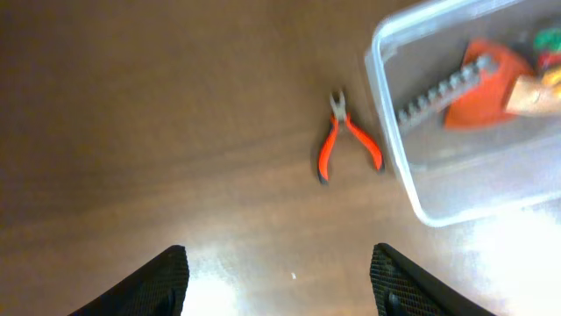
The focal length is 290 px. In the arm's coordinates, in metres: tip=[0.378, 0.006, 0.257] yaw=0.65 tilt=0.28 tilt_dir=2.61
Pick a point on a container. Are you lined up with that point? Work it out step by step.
Container: at (478, 174)
Spot straight below the gripper: (304, 143)
Error right in the image ≈ 0.213 m
Error up in the image ≈ -0.032 m
Image right, in the arm's axes = (cos(yaw), sin(yaw)) = (cos(0.65), sin(0.65)) = (0.796, 0.605)
Image up, in the arm's axes = (-sin(yaw), cos(yaw)) = (-0.605, 0.796)
Move = error right · image right + error up · image up = 0.213 · (0.796, 0.605) + (-0.032) · (-0.605, 0.796) = (0.189, 0.103) m
Goal = tip + move = (0.378, 0.006) + (0.189, 0.103) = (0.567, 0.109) m
Distance to move = √(0.189² + 0.103²) = 0.215 m
Lined up (within 0.02 m)? 0.215 ≥ 0.02, so no
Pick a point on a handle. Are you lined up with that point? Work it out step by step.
Handle: at (334, 131)
Spot straight below the gripper: (304, 143)
Error right in the image ≈ 0.036 m
Error up in the image ≈ 0.018 m
Image right, in the arm's axes = (cos(yaw), sin(yaw)) = (cos(0.65), sin(0.65)) = (0.796, 0.605)
Image up, in the arm's axes = (-sin(yaw), cos(yaw)) = (-0.605, 0.796)
Move = error right · image right + error up · image up = 0.036 · (0.796, 0.605) + 0.018 · (-0.605, 0.796) = (0.018, 0.036) m
Goal = tip + move = (0.378, 0.006) + (0.018, 0.036) = (0.396, 0.042) m
Distance to move = √(0.018² + 0.036²) = 0.040 m
Lined up (within 0.02 m)? 0.040 ≥ 0.02, so no
